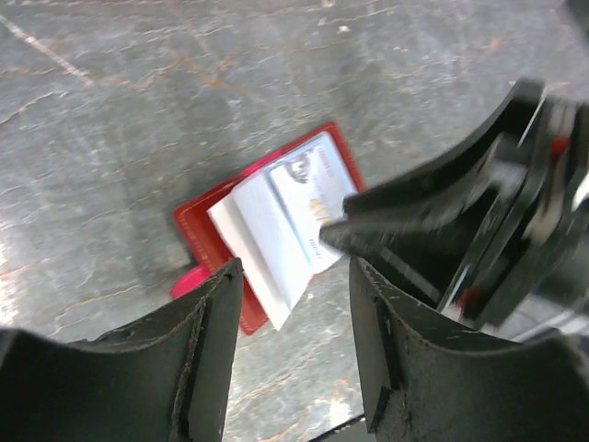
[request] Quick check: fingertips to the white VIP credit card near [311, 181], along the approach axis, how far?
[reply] 12.8 centimeters forward.
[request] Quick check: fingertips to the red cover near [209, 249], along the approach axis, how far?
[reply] 6.9 centimeters forward.
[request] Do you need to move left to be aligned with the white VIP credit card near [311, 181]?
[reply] no
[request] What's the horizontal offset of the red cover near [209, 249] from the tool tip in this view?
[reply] 6.1 centimeters left, roughly.
